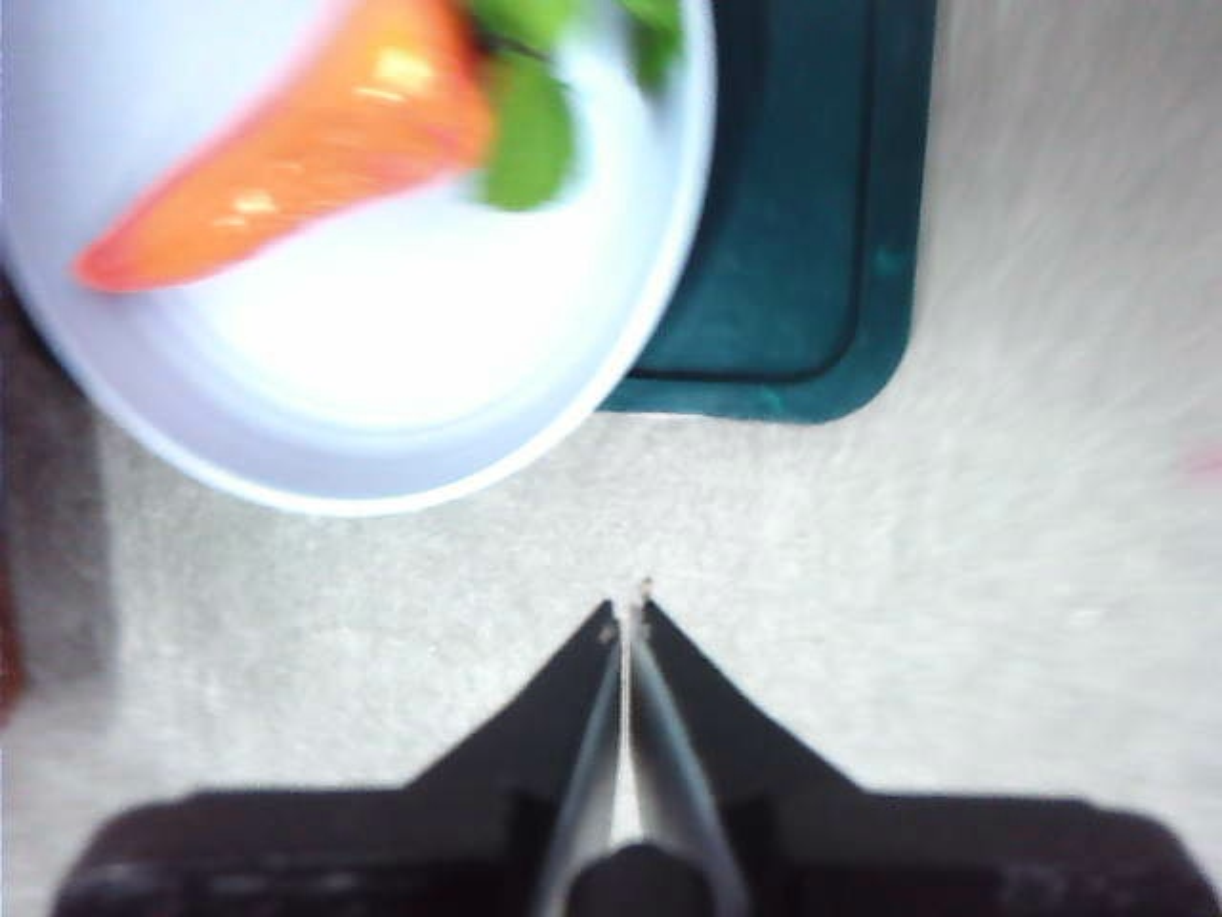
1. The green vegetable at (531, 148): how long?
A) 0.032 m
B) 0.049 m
A
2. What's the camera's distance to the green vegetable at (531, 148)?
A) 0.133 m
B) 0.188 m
B
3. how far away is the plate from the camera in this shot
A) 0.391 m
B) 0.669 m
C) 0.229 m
C
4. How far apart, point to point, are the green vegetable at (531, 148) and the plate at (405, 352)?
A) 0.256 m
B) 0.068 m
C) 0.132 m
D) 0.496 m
B
